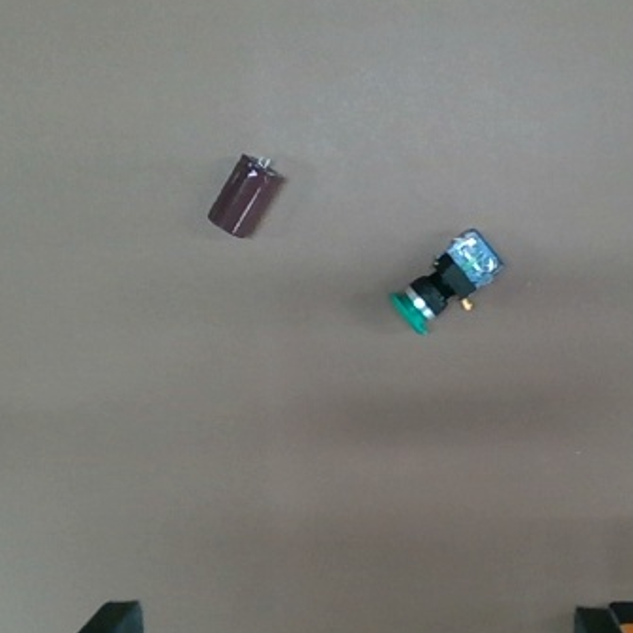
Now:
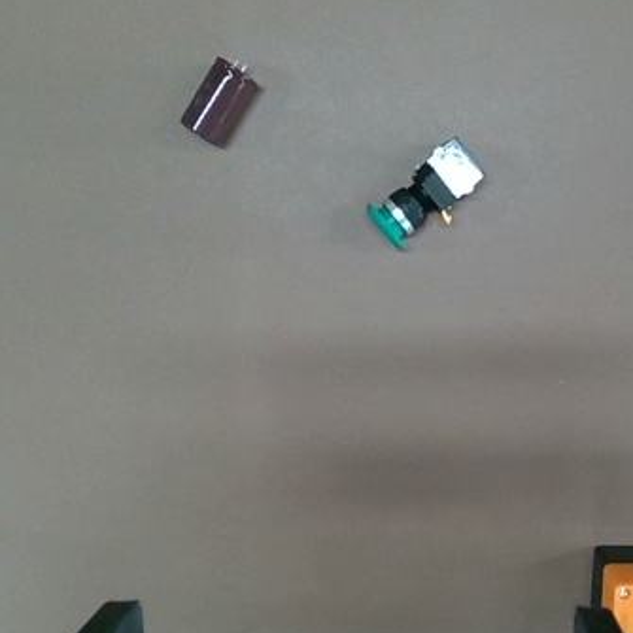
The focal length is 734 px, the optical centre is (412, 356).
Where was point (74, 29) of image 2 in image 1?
[101, 126]
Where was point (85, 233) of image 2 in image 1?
[118, 319]
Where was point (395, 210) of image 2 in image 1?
[417, 299]
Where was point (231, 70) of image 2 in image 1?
[255, 169]
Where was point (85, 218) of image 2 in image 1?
[117, 305]
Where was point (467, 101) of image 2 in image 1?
[485, 189]
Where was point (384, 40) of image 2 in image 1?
[404, 132]
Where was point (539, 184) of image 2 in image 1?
[556, 268]
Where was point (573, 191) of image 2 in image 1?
[589, 274]
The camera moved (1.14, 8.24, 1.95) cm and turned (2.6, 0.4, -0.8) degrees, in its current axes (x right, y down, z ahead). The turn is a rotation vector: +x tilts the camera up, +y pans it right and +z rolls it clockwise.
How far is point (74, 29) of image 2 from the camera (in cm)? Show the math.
Same point in image 1: (101, 126)
Lens distortion: small
Without the rotation = (101, 126) rotated by (-2.6, -0.4, 0.8) degrees = (102, 157)
Parallax in y = 157 - 29 = 128 px
Pixels from centre = 157 - 356 = -199 px
Depth = (focal length × move down - pixels from centre × move ahead) / parallax = (734 × 8.24 - (-199) × 1.95) / 128 = (6048.16 - (-388.05)) / 128 = 6436.21 / 128 = 50.3 cm
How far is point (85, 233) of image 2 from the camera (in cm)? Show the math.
Same point in image 1: (118, 319)
Lens distortion: small
Without the rotation = (118, 319) rotated by (-2.6, -0.4, 0.8) degrees = (113, 348)
Parallax in y = 348 - 233 = 115 px
Pixels from centre = 348 - 356 = -8 px
Depth = (focal length × move down - pixels from centre × move ahead) / parallax = (734 × 8.24 - (-8) × 1.95) / 115 = (6048.16 - (-15.6)) / 115 = 6063.76 / 115 = 52.7 cm
